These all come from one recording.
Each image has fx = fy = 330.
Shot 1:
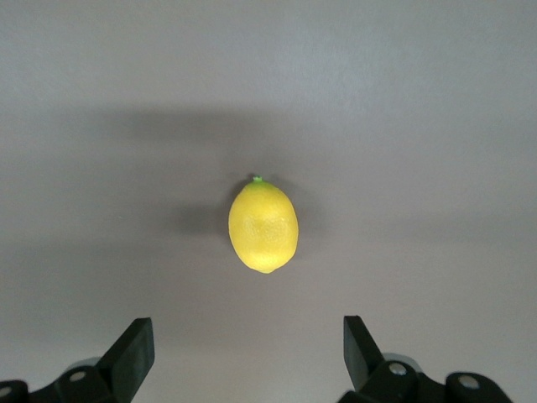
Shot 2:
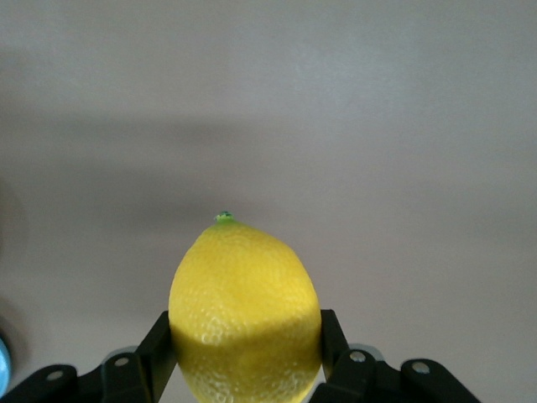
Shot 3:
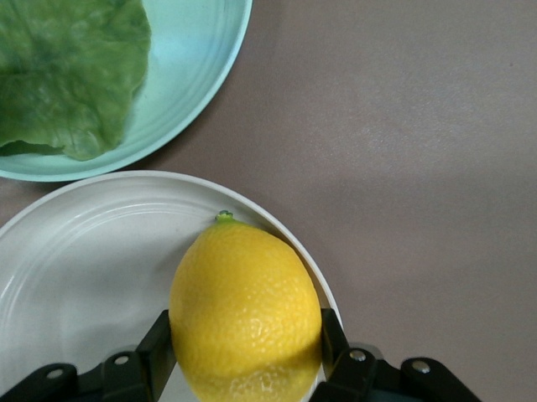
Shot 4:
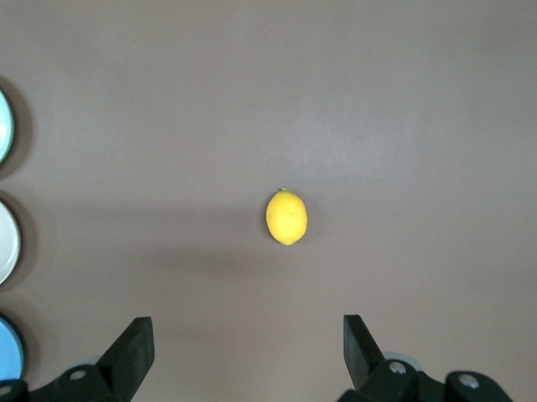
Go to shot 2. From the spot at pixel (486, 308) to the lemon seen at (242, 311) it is 508 mm.
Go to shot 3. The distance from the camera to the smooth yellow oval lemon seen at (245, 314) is 117 mm.
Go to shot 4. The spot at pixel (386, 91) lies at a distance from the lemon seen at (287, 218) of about 266 mm.
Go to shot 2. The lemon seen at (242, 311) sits 123 mm from the camera.
